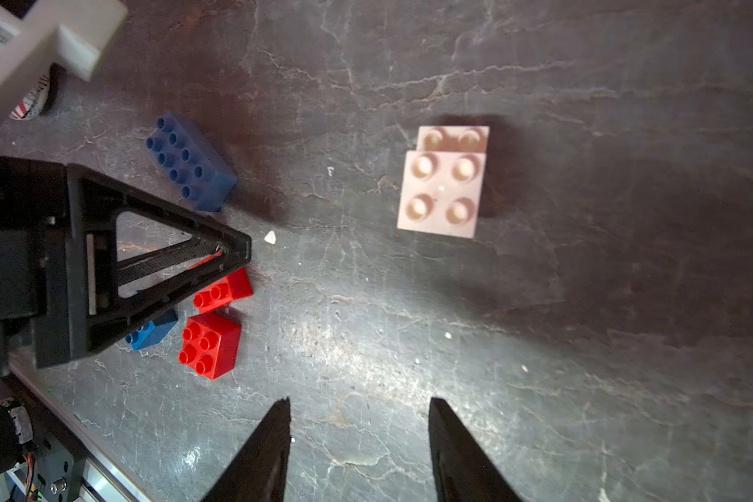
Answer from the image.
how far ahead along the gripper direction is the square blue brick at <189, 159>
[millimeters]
133
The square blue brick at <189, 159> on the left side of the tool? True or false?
true
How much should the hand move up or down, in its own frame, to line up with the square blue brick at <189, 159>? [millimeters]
up 54
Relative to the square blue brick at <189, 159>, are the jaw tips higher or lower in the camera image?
lower
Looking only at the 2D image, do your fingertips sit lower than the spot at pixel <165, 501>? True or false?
false
